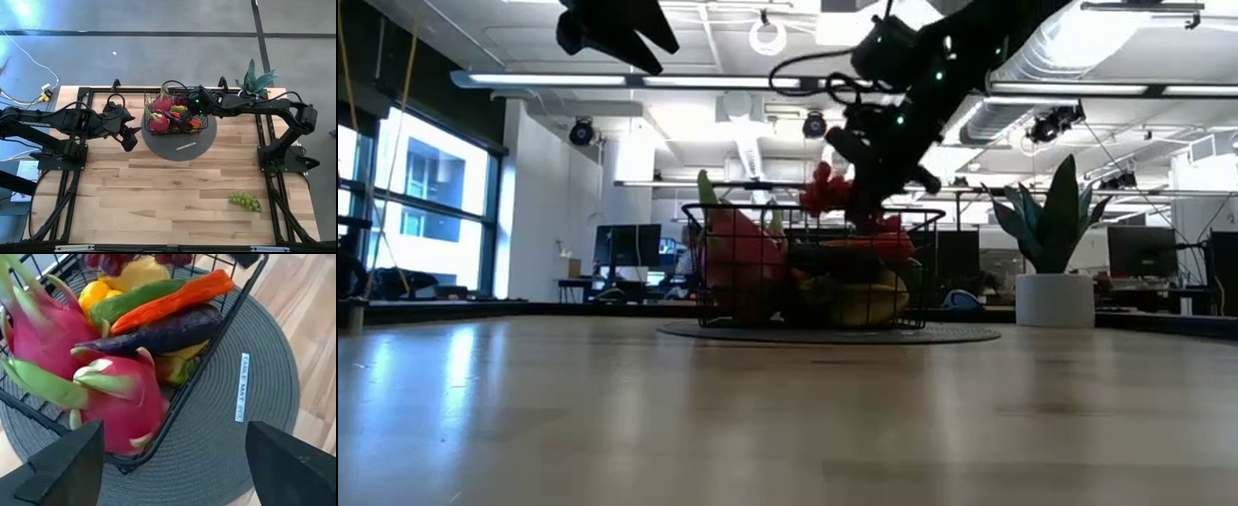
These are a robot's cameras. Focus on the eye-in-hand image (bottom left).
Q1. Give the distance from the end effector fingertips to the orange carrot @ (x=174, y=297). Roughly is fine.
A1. roughly 0.26 m

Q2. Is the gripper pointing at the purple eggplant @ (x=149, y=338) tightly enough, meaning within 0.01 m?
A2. no

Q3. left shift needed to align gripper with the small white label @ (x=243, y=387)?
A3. no

